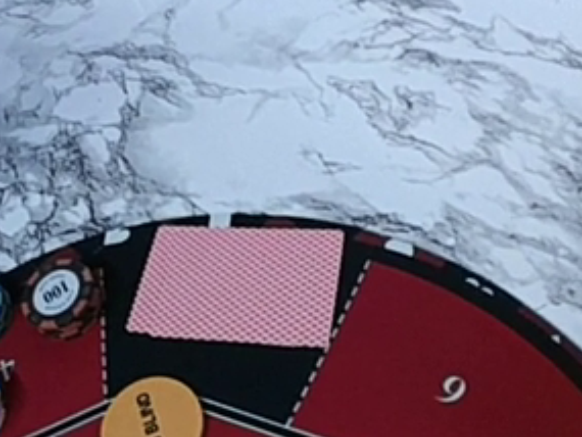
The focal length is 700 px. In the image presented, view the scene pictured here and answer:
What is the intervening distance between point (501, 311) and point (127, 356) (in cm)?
17.6

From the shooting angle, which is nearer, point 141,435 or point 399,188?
point 141,435

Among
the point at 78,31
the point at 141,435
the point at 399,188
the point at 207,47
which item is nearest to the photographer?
the point at 141,435

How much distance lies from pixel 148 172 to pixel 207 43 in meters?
0.11

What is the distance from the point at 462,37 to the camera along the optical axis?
417 millimetres

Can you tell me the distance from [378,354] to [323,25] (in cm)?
23.4

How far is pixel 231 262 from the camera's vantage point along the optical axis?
34.9 centimetres

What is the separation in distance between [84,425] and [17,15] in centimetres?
38.8

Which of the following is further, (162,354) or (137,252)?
(137,252)

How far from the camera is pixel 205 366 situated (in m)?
0.32

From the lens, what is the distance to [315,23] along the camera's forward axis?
0.45 metres

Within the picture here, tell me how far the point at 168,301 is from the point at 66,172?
0.420 ft

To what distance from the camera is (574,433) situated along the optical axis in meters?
0.27

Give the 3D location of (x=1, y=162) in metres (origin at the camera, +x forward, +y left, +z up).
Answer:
(0.439, 0.190, 0.040)

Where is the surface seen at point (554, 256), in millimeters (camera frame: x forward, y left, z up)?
(319, -125, -15)

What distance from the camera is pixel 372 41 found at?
1.411 ft

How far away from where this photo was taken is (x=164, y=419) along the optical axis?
30.0 centimetres

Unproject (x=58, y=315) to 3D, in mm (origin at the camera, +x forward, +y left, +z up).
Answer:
(329, 114, -47)

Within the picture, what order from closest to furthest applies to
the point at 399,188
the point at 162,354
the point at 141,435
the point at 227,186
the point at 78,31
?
1. the point at 141,435
2. the point at 162,354
3. the point at 399,188
4. the point at 227,186
5. the point at 78,31

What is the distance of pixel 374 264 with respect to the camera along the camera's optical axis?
332 millimetres

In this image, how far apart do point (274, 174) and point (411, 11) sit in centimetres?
15.4

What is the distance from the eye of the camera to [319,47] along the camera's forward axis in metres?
0.44

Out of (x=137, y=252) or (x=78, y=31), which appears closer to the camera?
(x=137, y=252)
